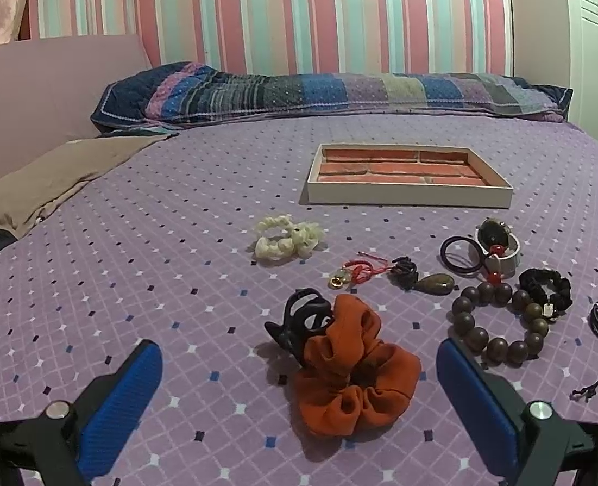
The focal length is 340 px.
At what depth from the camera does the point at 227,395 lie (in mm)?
223

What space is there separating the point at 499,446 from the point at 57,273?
480 millimetres

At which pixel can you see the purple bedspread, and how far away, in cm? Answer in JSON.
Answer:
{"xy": [80, 266], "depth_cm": 37.6}

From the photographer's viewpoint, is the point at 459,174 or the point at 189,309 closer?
the point at 189,309

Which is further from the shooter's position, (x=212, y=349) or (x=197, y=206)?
(x=197, y=206)

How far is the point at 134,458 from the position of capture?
0.177 m

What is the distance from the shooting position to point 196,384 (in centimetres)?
23.1

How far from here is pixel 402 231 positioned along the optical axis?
41.0 centimetres

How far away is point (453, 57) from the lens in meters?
1.587

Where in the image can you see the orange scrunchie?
[354,369]

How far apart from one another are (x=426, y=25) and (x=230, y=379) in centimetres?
200.3

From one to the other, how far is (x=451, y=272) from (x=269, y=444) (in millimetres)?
248

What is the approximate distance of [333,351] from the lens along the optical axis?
18.5cm

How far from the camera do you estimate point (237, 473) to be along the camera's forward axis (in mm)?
174

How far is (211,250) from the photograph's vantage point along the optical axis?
1.290ft

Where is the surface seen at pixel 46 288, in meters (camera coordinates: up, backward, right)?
(-0.058, -0.333, -0.319)

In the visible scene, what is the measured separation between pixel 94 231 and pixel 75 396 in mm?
333

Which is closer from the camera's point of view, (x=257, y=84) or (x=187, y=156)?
(x=187, y=156)

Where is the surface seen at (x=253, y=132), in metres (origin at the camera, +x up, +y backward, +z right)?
(0.350, -1.019, -0.145)
